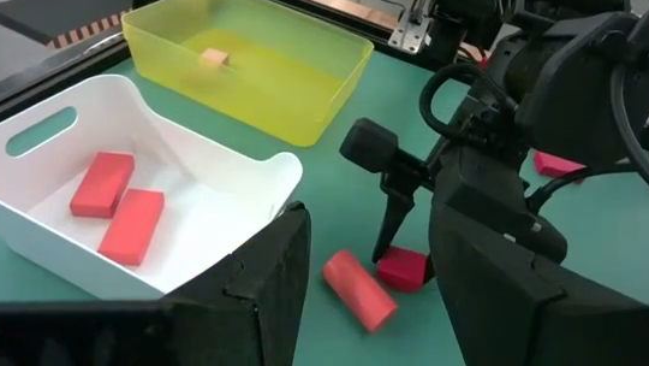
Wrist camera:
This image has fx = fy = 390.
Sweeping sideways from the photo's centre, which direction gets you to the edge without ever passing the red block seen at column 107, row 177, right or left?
Right
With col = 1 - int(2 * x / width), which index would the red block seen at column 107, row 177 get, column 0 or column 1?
Column 1
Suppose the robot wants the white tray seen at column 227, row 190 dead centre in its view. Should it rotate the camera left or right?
Left
